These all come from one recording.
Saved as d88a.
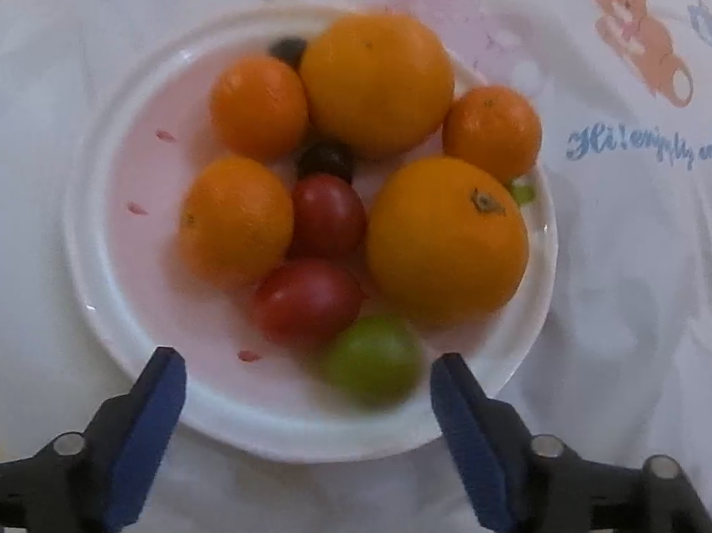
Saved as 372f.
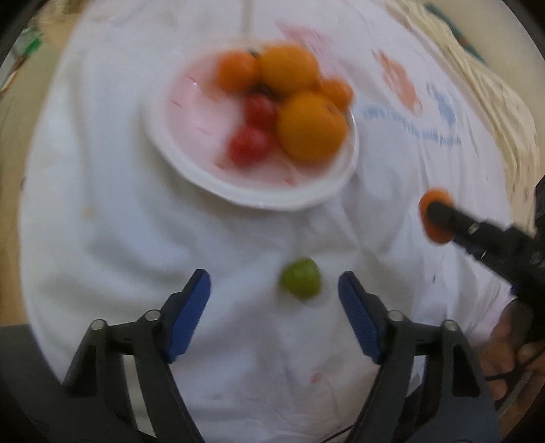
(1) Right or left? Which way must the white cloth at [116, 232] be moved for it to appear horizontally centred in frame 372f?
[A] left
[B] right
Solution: B
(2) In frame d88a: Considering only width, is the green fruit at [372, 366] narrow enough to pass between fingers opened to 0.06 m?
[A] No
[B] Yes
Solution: B
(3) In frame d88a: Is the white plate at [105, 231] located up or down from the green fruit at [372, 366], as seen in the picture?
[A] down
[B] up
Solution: B
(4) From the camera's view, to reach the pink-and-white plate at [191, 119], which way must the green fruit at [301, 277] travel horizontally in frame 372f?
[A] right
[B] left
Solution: B
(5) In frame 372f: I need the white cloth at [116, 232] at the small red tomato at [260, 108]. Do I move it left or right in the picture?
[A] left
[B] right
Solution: B
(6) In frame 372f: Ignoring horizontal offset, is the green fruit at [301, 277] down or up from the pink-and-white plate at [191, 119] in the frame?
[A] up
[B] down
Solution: B
